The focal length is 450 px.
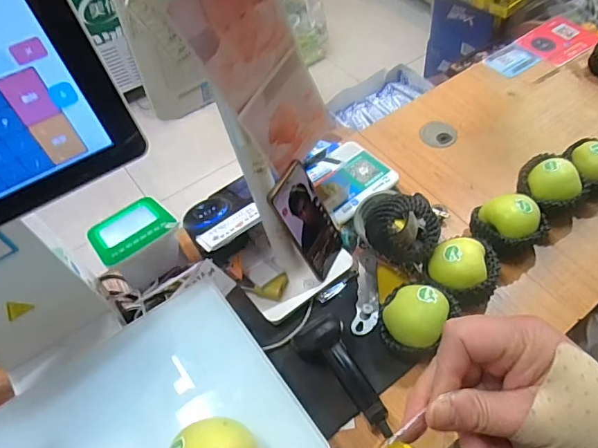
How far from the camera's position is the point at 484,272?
569mm

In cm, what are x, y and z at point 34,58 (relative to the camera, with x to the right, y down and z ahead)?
(-16.2, -10.2, 29.0)

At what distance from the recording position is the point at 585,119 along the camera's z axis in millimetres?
777

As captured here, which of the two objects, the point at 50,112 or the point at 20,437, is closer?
the point at 50,112

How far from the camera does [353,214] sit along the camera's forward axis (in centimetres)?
66.5

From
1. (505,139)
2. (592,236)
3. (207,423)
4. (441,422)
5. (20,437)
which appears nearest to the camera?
(441,422)

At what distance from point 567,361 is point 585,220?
0.553 metres

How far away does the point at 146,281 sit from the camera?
2.139 feet

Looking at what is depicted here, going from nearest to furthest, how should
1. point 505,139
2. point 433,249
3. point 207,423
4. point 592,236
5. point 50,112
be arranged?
1. point 50,112
2. point 207,423
3. point 433,249
4. point 592,236
5. point 505,139

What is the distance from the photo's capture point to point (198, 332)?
519 millimetres

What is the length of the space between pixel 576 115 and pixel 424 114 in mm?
275

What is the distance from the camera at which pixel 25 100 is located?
0.297 metres

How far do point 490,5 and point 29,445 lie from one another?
1.165m

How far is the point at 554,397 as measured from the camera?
214 millimetres

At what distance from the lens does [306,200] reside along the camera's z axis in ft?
1.892

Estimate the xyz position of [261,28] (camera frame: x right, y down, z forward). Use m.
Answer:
(-0.034, -0.182, 0.418)

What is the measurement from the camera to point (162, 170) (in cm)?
200.0

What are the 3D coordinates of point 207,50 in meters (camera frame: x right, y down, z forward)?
(-0.078, -0.149, 0.389)

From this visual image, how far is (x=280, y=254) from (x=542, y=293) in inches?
14.81

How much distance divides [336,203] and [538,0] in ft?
2.742

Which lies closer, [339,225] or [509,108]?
[339,225]

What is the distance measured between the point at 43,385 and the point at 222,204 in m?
0.306

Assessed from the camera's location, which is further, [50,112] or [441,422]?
[50,112]
